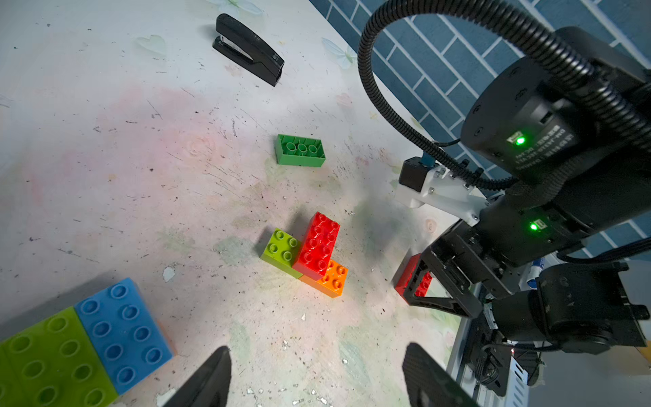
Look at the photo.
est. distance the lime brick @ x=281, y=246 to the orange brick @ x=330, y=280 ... 0.065m
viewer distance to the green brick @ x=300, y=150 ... 0.301m
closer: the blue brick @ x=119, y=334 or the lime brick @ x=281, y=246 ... The blue brick
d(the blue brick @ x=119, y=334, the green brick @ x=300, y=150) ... 0.241m
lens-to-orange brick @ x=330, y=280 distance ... 0.251m
